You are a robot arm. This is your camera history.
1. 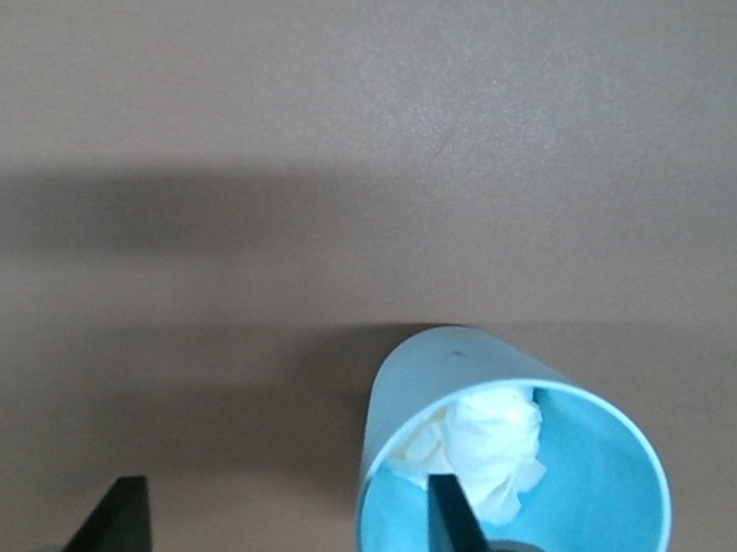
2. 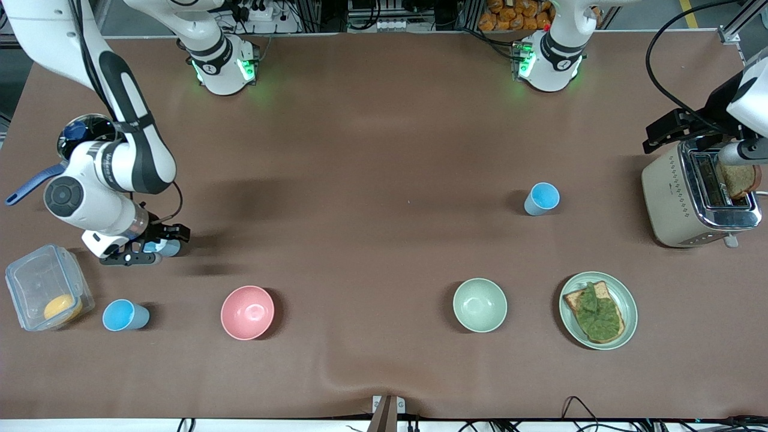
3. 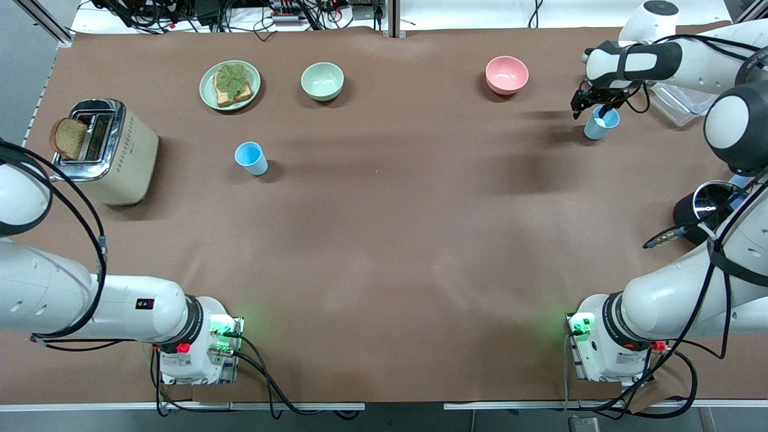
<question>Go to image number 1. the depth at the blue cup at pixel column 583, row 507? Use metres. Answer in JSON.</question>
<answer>{"value_m": 0.181}</answer>
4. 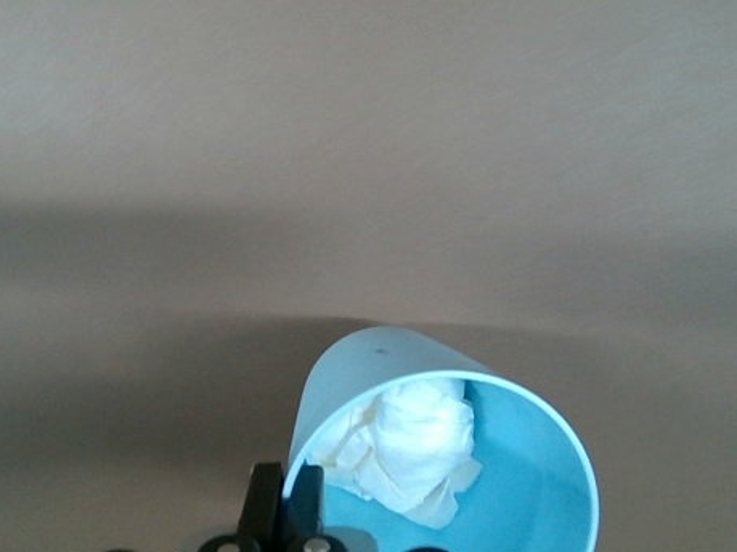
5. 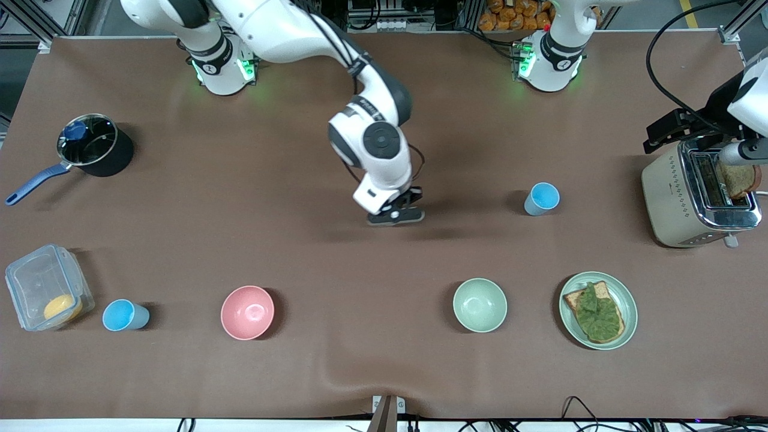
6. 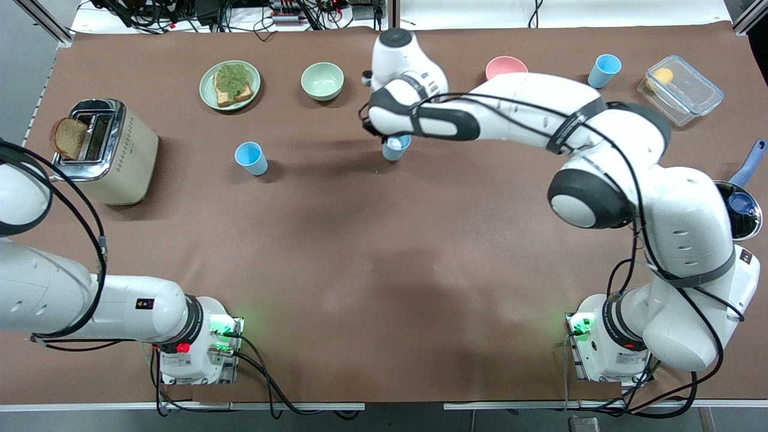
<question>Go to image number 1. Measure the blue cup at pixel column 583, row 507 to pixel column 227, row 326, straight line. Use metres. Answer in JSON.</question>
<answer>{"value_m": 0.127}</answer>
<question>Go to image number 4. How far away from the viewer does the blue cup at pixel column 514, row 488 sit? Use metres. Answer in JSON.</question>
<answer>{"value_m": 0.194}</answer>
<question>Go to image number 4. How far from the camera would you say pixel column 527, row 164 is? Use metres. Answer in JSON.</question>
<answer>{"value_m": 0.230}</answer>
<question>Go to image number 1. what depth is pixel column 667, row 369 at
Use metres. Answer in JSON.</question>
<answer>{"value_m": 0.231}</answer>
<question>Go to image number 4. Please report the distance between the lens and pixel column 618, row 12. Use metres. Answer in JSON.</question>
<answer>{"value_m": 0.221}</answer>
